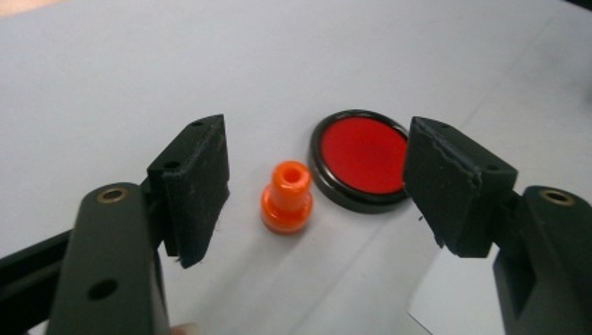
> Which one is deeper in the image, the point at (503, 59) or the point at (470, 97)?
the point at (503, 59)
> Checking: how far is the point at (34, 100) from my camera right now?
182 millimeters
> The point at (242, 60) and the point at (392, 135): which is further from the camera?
the point at (242, 60)
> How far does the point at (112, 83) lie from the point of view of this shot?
198 millimeters
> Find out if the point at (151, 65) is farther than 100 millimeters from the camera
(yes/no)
yes
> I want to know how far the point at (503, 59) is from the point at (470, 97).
79 millimeters
